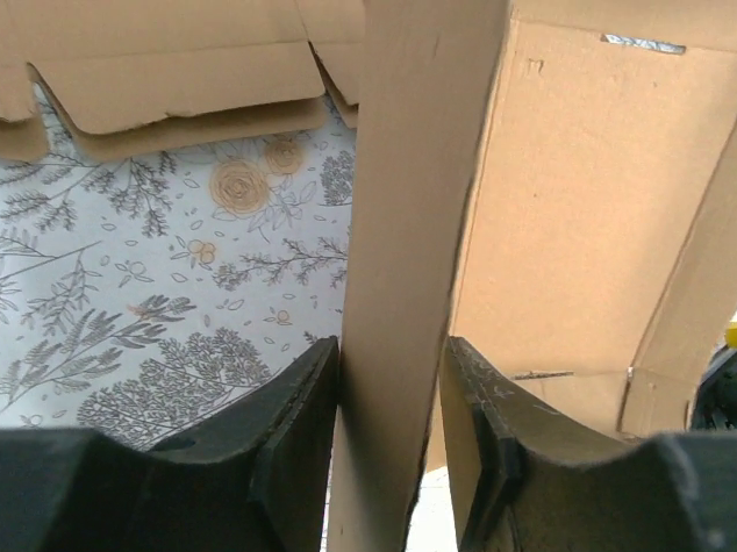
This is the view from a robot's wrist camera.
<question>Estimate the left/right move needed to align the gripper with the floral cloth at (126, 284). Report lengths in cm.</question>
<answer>left 16.2</answer>
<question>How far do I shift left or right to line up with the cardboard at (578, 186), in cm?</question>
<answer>right 11.0</answer>
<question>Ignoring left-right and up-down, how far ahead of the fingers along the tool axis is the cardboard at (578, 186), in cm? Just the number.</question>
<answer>16.1</answer>
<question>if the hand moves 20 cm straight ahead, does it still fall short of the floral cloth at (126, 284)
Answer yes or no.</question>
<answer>No.</answer>
